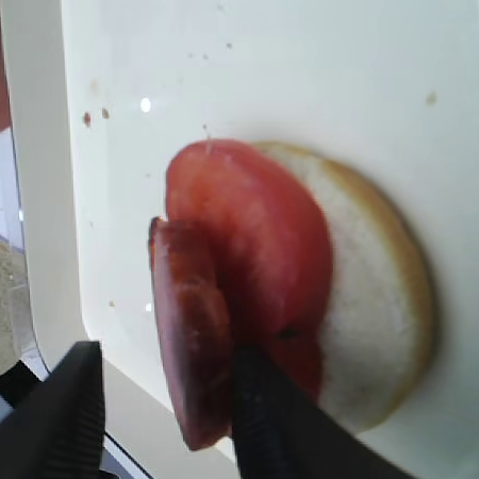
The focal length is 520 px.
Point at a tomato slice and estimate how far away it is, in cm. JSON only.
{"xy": [262, 220], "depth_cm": 12.6}
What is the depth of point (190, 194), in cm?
14.6
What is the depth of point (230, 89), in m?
0.16
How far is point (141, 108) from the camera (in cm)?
19.3
